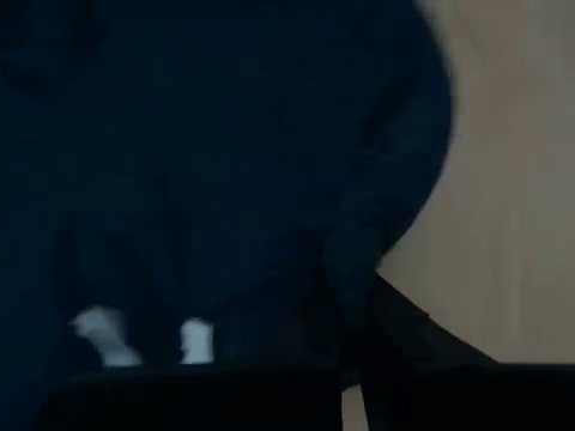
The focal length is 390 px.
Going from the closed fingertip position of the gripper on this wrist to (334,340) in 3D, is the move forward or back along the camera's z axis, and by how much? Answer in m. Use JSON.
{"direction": "back", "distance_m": 0.043}

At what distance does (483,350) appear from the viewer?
164 mm

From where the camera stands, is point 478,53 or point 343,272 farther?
point 478,53

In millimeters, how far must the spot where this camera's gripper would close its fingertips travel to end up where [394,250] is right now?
75

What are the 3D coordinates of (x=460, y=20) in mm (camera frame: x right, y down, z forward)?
(92, -104, 199)

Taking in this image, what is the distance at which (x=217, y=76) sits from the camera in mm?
196

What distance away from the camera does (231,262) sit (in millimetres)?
172

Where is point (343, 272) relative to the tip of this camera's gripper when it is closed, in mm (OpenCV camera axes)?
(-5, -5, -9)

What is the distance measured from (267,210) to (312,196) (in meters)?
0.02

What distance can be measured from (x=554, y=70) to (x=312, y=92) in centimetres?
12.8

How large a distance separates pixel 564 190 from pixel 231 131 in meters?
0.16

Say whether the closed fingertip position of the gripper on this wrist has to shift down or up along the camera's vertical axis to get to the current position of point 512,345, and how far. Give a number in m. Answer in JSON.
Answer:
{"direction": "down", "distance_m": 0.038}

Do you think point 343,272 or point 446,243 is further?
point 446,243

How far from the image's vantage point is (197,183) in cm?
18.3

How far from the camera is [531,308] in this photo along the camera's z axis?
16.6 centimetres

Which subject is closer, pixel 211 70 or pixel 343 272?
pixel 343 272

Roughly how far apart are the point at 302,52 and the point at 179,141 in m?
0.07

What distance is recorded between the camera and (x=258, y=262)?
0.17 metres

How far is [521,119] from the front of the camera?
18.6 cm

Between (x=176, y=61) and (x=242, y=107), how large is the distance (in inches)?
1.64

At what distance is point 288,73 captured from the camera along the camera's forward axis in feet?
0.63

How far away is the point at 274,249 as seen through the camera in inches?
6.74

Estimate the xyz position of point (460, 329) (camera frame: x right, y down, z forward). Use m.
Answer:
(0.077, 0.051, 0.167)

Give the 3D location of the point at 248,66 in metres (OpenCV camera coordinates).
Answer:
(-0.019, -0.074, 0.195)

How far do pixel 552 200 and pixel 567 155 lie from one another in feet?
0.08
